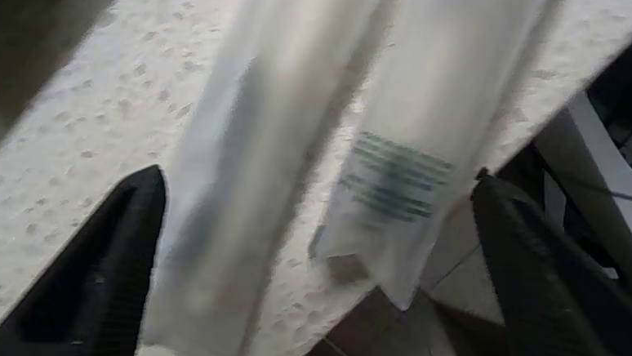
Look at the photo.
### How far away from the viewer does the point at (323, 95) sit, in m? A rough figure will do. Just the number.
0.15

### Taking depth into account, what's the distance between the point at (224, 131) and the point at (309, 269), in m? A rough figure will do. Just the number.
0.05

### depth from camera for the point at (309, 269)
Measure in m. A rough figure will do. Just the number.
0.16

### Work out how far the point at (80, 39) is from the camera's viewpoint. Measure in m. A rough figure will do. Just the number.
0.15

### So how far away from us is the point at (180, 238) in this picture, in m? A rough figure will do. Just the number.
0.16

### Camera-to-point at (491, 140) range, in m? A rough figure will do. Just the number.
0.15

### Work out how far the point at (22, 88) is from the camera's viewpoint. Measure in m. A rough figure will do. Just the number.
0.15

